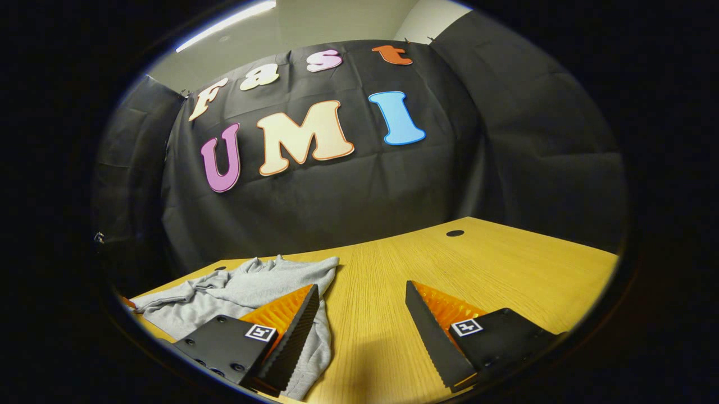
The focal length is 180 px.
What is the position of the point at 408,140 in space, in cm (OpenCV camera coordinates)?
(19.2, -29.7, 65.4)

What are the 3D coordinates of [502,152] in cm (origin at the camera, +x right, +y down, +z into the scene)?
(65.1, -28.2, 59.6)

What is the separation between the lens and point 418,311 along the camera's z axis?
10.3 cm

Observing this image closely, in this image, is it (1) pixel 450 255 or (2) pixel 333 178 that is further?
(2) pixel 333 178

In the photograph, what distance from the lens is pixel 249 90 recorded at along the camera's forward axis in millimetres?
612

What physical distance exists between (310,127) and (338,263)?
0.584 m

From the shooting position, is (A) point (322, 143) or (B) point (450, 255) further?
(A) point (322, 143)

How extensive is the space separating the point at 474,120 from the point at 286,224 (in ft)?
3.309

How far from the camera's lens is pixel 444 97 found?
2.108ft

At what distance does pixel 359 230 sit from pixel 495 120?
2.780ft

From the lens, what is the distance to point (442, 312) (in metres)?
0.086

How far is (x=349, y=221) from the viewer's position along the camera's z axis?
0.666m

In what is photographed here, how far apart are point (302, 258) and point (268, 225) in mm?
219

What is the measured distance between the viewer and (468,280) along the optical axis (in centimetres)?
23.3

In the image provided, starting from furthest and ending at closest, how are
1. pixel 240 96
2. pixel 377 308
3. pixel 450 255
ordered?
pixel 240 96 > pixel 450 255 > pixel 377 308

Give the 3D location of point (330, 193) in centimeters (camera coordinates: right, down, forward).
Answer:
(-11.0, -5.4, 65.7)

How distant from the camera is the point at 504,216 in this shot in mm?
657

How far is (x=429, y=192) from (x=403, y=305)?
0.539 metres

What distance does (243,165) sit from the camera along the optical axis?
0.636 metres

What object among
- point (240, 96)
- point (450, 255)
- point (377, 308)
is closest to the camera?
point (377, 308)

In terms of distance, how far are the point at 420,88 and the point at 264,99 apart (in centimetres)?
74.9

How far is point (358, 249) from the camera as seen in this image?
56.4 cm

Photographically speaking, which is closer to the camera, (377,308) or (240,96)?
(377,308)
